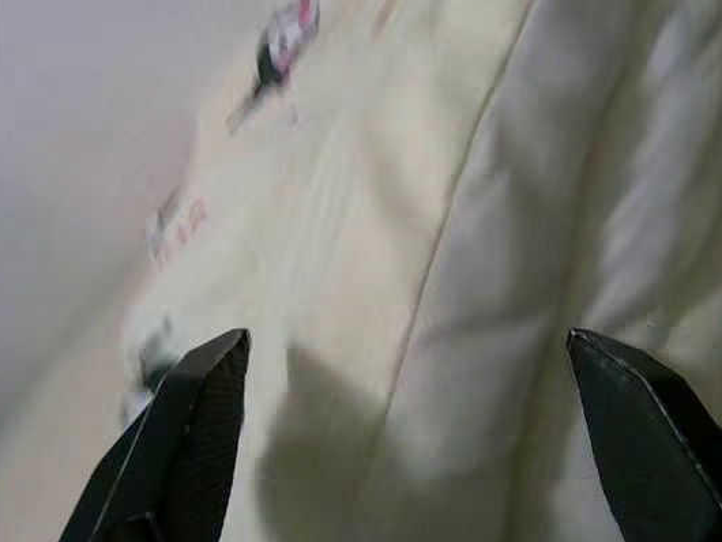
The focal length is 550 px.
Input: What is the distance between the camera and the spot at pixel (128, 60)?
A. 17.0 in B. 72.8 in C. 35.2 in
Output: C
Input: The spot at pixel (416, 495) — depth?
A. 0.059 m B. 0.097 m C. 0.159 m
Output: B
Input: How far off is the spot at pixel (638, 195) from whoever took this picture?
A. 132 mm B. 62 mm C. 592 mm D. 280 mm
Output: A
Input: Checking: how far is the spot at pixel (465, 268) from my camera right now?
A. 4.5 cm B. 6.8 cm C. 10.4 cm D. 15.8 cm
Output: C
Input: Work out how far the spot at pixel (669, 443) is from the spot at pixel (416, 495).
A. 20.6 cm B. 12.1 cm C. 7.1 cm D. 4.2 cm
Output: D
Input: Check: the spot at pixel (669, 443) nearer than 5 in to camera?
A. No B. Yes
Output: B
